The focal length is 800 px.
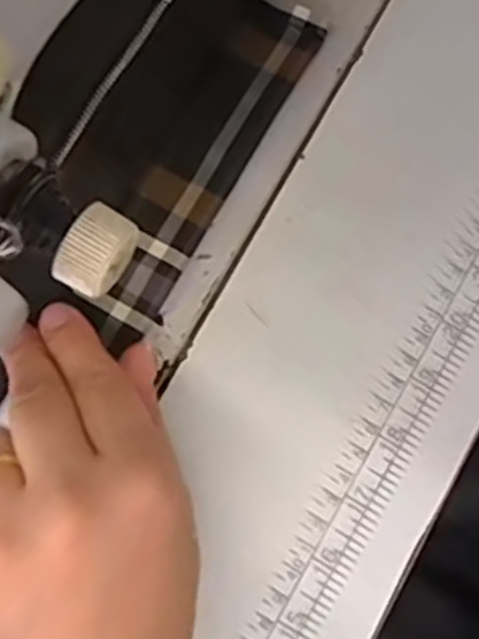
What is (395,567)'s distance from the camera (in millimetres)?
299

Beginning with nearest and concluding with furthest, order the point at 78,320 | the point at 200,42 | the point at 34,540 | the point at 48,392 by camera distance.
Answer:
the point at 34,540, the point at 48,392, the point at 78,320, the point at 200,42

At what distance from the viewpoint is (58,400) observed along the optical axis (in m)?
0.250

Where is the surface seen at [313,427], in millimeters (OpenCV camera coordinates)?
(28, 41, 306)

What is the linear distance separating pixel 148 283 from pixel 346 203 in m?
0.085

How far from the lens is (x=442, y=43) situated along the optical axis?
0.329 m

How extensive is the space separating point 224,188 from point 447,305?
9.8 cm

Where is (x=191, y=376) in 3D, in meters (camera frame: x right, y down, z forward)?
(-0.018, 0.022, 0.307)

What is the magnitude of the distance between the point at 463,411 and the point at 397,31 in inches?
6.16

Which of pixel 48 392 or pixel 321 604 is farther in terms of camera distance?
pixel 321 604

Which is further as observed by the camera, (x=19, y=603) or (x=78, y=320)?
(x=78, y=320)

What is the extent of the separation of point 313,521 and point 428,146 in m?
0.155

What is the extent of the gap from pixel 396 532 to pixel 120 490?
121 mm

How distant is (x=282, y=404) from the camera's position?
12.06 inches

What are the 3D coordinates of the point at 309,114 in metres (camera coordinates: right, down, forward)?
(0.028, -0.082, 0.320)

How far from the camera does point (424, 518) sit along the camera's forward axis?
301 millimetres

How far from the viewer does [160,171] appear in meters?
0.310

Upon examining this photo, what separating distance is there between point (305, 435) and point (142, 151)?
126 mm

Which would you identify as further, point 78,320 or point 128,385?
point 78,320

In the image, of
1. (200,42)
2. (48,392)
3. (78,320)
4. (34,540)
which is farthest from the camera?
(200,42)

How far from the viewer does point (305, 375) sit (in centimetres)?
30.8

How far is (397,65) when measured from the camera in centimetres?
33.0

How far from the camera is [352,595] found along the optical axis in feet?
0.978
